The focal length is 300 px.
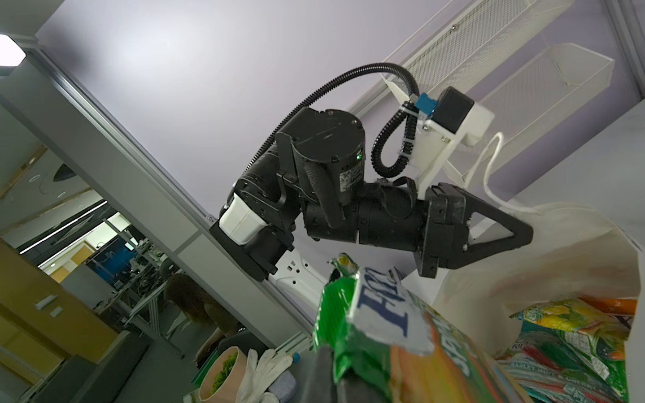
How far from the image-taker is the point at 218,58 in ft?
2.148

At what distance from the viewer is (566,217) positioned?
0.858ft

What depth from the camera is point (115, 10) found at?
624mm

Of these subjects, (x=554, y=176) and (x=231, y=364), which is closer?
(x=554, y=176)

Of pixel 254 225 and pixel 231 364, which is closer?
pixel 254 225

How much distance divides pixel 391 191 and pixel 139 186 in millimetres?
938

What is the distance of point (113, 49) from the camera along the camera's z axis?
25.65 inches

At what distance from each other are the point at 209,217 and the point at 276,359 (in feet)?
1.286

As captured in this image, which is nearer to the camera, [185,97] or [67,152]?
[185,97]

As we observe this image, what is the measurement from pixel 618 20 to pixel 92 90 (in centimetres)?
116.9

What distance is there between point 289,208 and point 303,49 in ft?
1.534

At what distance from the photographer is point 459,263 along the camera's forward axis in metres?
0.263

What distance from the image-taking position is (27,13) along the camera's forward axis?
799 mm

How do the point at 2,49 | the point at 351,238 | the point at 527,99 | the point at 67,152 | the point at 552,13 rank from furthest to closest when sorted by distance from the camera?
the point at 67,152 > the point at 527,99 > the point at 2,49 > the point at 552,13 > the point at 351,238

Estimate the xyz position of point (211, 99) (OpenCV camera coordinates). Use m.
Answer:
(-0.249, -0.218, 0.687)

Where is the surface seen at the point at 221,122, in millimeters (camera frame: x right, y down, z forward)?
(-233, -175, 704)

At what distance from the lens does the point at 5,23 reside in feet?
2.655

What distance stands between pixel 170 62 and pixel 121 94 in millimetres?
134

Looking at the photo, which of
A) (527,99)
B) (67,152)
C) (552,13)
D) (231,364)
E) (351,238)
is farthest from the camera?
(67,152)

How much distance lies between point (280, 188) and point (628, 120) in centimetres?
80.8

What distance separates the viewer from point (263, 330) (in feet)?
3.800

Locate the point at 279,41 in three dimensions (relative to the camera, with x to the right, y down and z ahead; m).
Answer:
(-0.092, -0.325, 0.641)

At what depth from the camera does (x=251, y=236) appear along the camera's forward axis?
48.9 centimetres
